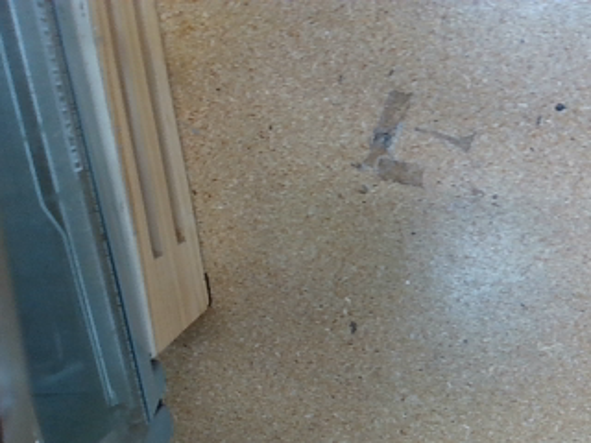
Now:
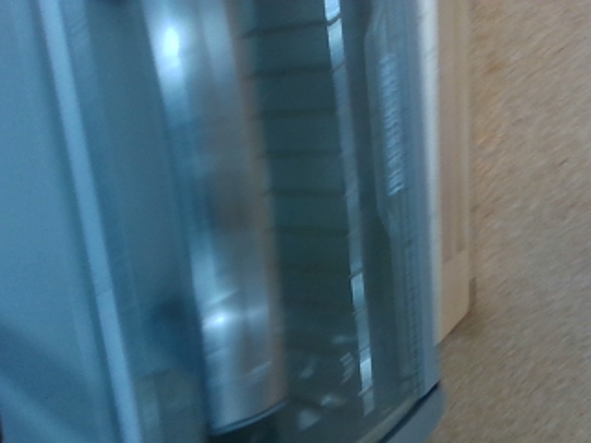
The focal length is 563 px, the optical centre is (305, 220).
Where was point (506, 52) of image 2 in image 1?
[192, 13]
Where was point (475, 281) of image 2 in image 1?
[208, 274]
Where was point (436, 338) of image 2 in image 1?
[153, 347]
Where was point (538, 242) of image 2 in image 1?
[262, 220]
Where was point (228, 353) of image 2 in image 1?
out of view
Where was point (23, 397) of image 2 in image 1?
out of view
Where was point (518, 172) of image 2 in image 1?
[229, 146]
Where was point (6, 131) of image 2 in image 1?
out of view
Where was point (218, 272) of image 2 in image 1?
out of view
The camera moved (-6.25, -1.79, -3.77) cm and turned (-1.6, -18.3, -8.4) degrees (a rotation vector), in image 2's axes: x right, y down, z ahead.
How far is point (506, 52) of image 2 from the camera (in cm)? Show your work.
Match in image 1: (192, 13)
Lens distortion: small
Corrected for the turn = (192, 13) rotated by (1.6, 18.3, 8.4) degrees = (406, -5)
Parallax in x = 406 - 506 = -100 px
Pixels from centre = 406 - 305 = 101 px
Depth = (focal length * move right - pixels from centre * move ahead) / parallax = (563 * (-6.25) - 101 * (-3.77)) / (-100) = (-3518.75 - (-380.77)) / (-100) = -3137.98 / (-100) = 31.4 cm
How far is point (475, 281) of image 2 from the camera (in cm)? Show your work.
Match in image 1: (208, 274)
Lens distortion: small
Corrected for the turn = (208, 274) rotated by (1.6, 18.3, 8.4) degrees = (383, 256)
Parallax in x = 383 - 475 = -92 px
Pixels from centre = 383 - 305 = 78 px
Depth = (focal length * move right - pixels from centre * move ahead) / parallax = (563 * (-6.25) - 78 * (-3.77)) / (-92) = (-3518.75 - (-294.06)) / (-92) = -3224.69 / (-92) = 35.1 cm
